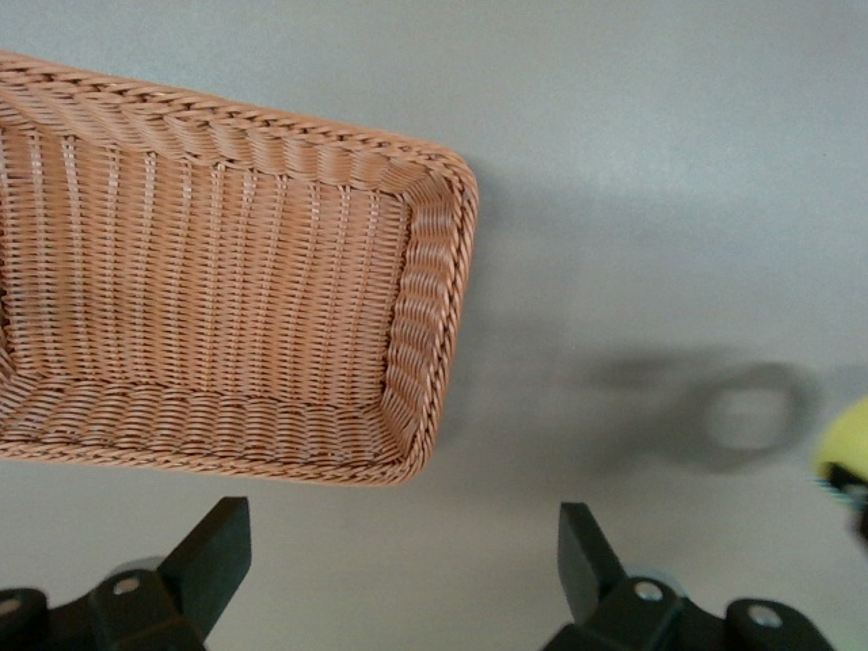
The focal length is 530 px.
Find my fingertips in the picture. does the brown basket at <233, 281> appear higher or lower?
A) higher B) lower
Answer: A
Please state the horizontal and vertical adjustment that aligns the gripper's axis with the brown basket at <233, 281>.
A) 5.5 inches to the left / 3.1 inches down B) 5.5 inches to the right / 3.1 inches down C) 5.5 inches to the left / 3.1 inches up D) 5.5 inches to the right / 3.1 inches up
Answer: C
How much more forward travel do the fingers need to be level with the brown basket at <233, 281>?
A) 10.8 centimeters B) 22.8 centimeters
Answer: B
